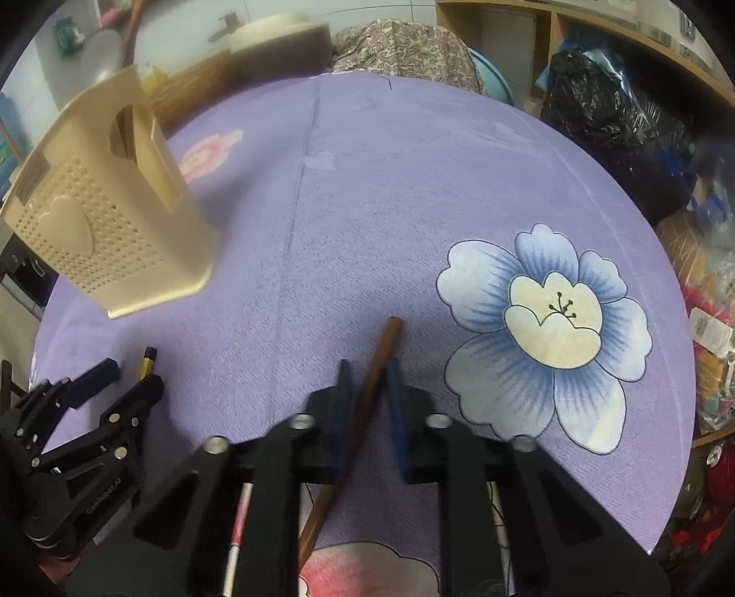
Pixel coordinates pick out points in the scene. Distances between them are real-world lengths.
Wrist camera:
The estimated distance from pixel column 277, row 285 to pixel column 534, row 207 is 18.2 centimeters.
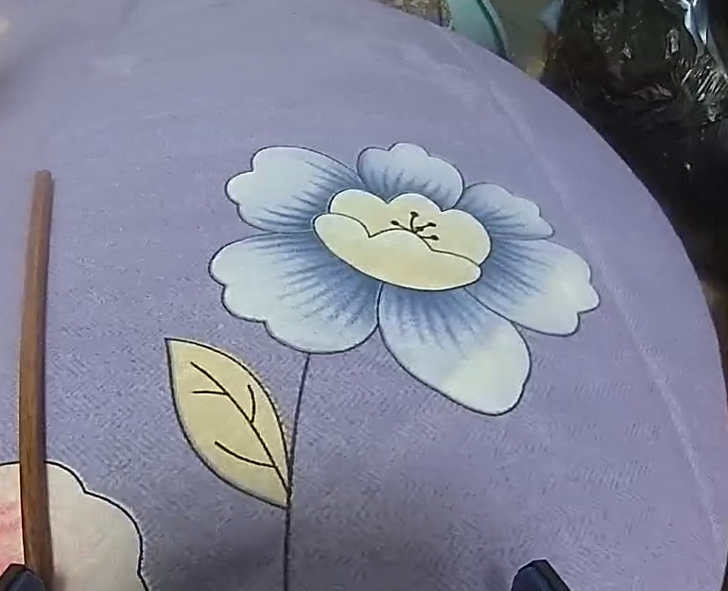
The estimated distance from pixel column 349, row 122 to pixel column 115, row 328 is 16.2 centimeters.
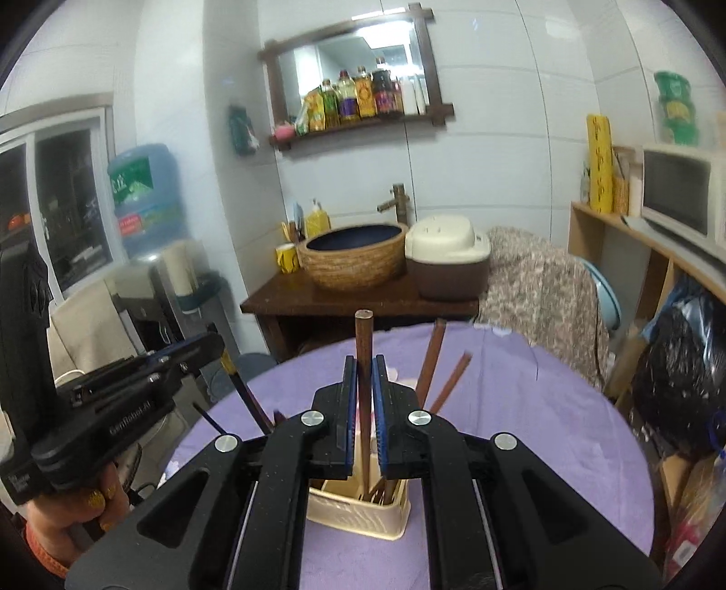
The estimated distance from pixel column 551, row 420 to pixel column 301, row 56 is 146.2 centimeters.
